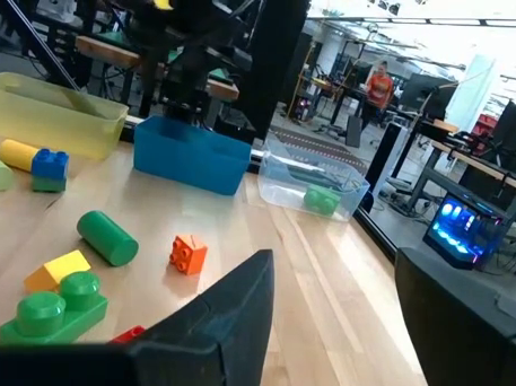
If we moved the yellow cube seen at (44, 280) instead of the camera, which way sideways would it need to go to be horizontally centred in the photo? right
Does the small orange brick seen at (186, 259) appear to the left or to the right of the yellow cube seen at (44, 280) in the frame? right
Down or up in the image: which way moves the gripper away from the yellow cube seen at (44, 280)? up
